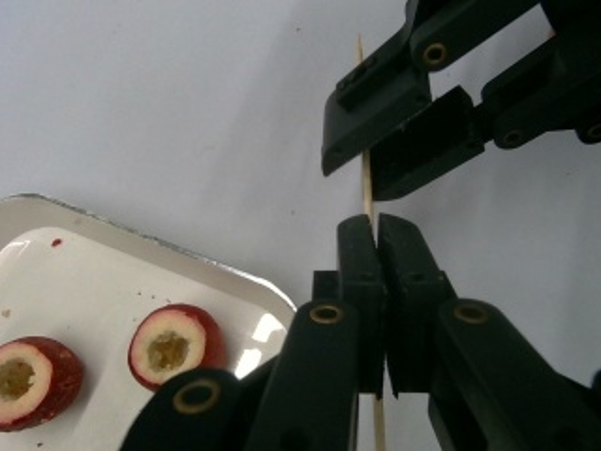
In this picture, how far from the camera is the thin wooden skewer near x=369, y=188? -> Roughly 13.3 centimetres from the viewpoint.
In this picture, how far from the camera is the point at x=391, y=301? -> Roughly 7.7 centimetres from the viewpoint.
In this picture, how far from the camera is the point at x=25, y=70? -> Roughly 21.5 centimetres from the viewpoint.
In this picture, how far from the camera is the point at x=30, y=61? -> Roughly 21.7 centimetres from the viewpoint.
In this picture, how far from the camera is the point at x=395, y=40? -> Roughly 10.5 centimetres from the viewpoint.
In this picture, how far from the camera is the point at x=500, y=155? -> Roughly 17.1 centimetres from the viewpoint.
